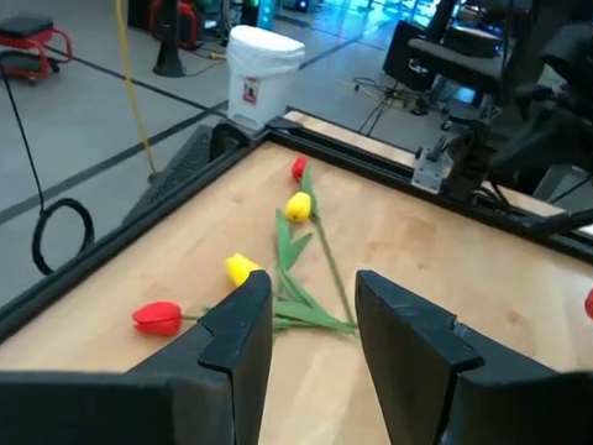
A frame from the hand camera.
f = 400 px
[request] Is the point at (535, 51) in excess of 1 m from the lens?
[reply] no
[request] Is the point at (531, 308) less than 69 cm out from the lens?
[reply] yes
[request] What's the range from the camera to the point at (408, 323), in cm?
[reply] 7.7 cm
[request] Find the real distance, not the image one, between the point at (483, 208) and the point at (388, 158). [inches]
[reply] 7.7 in
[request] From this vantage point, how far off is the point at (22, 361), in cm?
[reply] 33.6 cm
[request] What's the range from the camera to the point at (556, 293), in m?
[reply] 0.592 m
